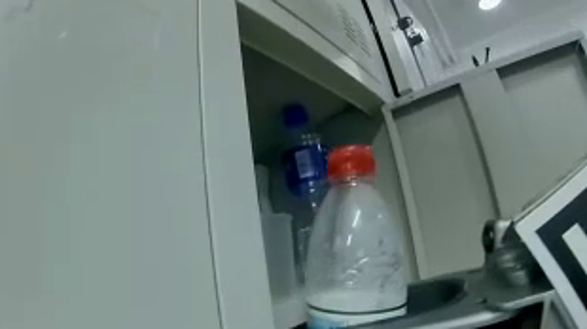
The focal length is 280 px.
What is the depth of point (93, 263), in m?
0.083
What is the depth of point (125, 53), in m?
0.106
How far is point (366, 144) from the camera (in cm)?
38.6
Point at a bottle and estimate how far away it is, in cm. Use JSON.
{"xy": [355, 280], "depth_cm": 15.8}
